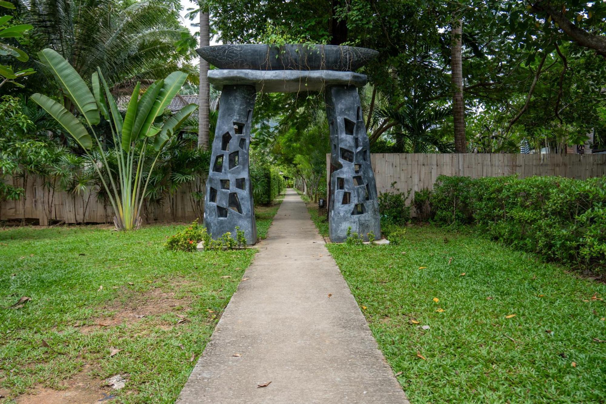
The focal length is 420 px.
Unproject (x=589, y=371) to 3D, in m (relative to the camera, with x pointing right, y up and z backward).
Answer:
(2.08, -1.23, -3.08)

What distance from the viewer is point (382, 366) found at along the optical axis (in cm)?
322

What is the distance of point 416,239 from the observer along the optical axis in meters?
9.20

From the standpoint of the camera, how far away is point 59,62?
10453 mm

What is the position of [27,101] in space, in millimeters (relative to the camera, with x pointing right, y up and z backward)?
(-9571, 3504, -14727)

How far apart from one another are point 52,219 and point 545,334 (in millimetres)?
13621

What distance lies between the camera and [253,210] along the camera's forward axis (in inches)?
359

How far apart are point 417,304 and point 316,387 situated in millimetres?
2115

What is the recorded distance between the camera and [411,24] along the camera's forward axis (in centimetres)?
1077

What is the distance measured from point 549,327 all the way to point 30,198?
13.9 m

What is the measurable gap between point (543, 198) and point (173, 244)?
6.60 m

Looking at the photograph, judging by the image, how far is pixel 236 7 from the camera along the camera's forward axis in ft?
34.2

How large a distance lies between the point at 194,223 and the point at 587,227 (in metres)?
6.88

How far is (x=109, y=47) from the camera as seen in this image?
15.9 m

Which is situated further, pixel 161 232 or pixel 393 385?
pixel 161 232

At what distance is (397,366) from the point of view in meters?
3.22

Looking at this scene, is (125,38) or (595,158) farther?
(125,38)

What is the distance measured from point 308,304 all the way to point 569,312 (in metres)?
2.69

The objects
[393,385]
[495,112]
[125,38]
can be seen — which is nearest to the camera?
[393,385]

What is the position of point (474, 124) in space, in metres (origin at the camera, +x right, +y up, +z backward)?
(8.85, 3.98, -21.83)

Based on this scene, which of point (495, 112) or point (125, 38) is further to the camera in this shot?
point (495, 112)

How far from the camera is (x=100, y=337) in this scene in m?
3.92

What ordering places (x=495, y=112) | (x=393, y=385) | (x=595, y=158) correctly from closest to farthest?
(x=393, y=385) → (x=595, y=158) → (x=495, y=112)
